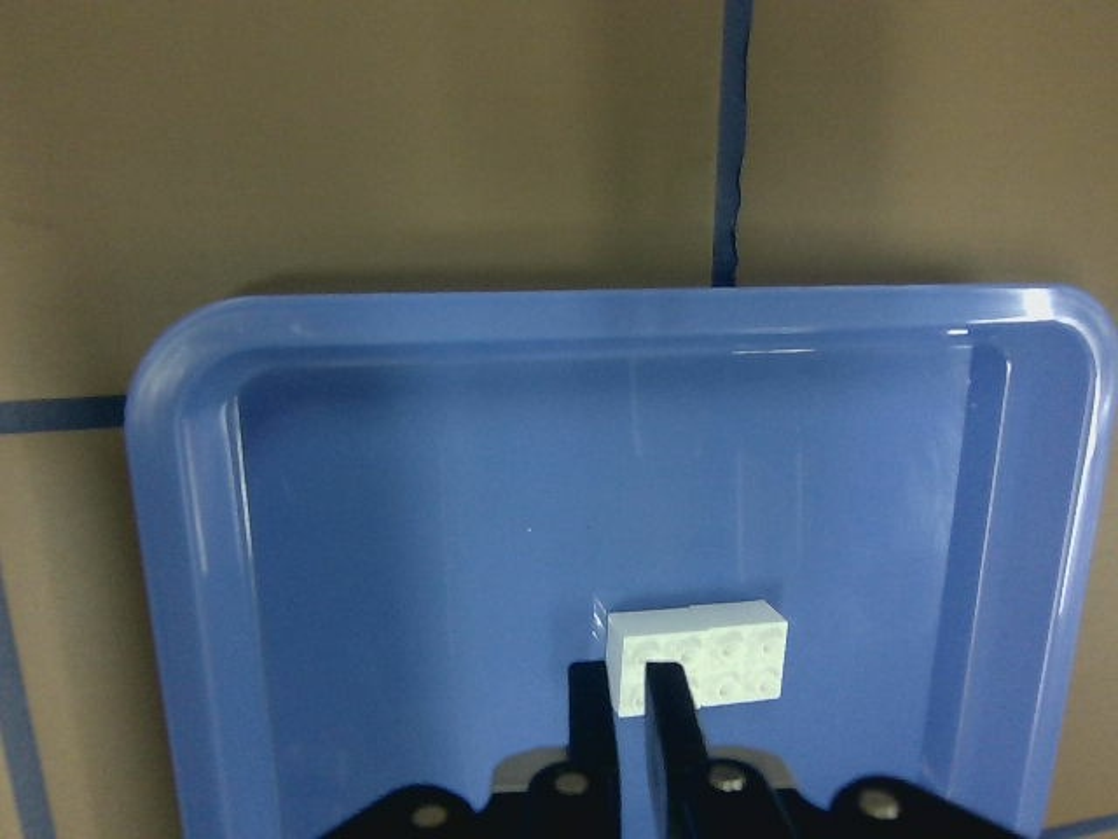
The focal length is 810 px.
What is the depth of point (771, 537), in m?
0.314
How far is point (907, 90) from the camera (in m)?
0.284
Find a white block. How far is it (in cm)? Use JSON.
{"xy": [727, 645], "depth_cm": 29.7}
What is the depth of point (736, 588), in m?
0.316
